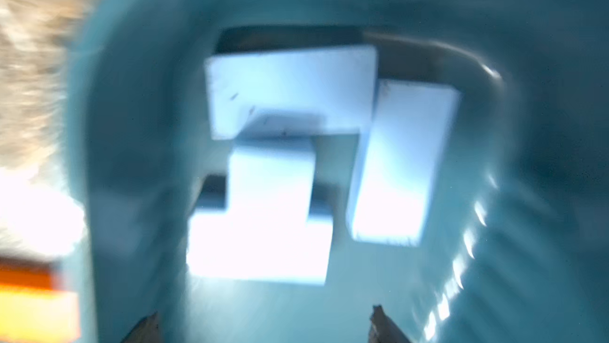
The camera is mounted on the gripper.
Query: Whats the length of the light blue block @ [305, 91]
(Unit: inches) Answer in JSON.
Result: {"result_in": 2.4}
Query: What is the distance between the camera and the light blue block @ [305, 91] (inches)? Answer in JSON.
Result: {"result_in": 4.6}
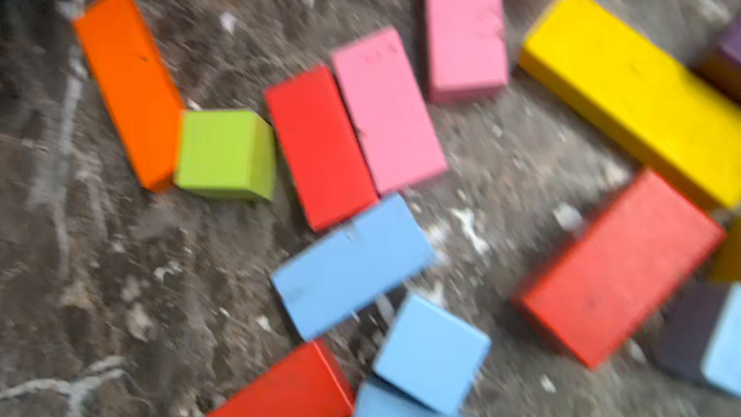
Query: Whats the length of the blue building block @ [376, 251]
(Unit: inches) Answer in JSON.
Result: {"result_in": 2.4}
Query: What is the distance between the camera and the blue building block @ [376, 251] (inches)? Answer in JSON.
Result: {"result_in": 7.0}
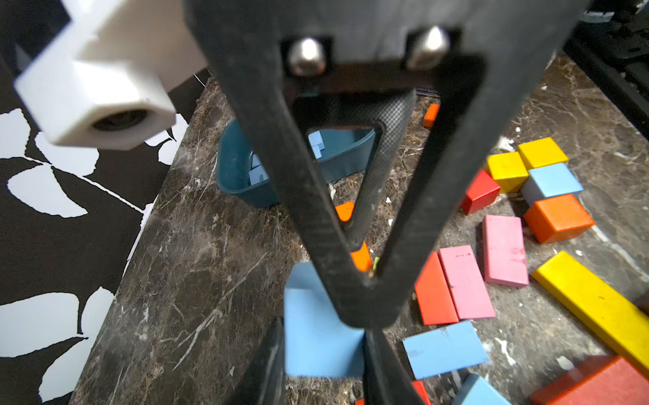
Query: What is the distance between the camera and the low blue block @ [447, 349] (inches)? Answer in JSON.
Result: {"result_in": 7.5}
